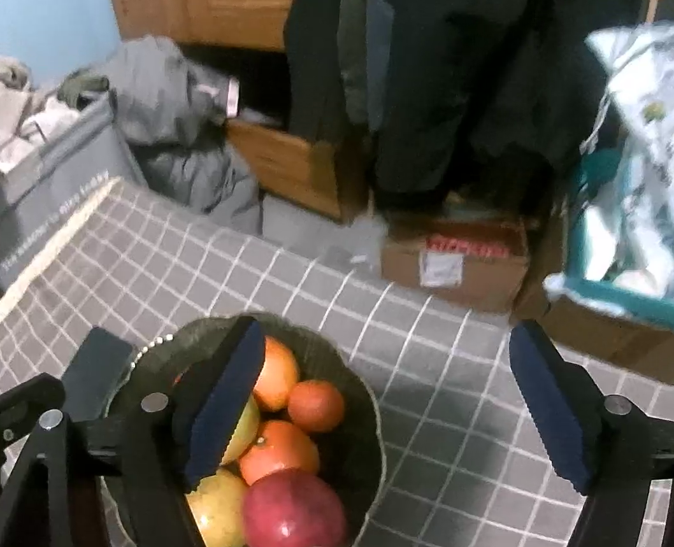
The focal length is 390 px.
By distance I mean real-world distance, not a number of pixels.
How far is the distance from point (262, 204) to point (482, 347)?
803 mm

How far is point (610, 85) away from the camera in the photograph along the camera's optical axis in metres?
0.298

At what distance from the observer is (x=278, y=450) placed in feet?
0.861

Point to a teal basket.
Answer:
(671,295)

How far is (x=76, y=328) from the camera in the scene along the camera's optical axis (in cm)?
40.0

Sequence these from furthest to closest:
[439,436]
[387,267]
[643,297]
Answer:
[387,267]
[643,297]
[439,436]

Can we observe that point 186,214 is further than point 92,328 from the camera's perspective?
Yes

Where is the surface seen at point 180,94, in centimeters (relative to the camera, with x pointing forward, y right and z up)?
(69.2, -32.8, 34.7)

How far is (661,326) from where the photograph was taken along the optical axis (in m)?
0.368

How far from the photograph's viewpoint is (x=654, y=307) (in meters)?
0.356

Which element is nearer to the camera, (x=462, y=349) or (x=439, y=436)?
(x=439, y=436)

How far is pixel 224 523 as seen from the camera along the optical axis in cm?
22.6

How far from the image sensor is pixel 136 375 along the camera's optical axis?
32.4 centimetres

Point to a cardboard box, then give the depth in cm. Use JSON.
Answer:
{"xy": [456, 257], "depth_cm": 65.9}

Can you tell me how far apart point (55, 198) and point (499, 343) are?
0.599 m

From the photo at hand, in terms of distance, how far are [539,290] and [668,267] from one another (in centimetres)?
21.1

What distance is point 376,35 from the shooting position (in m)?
0.423

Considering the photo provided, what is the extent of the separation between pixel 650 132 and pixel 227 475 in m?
0.521

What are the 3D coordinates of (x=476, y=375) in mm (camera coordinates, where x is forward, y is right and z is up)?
(308, 114, -88)
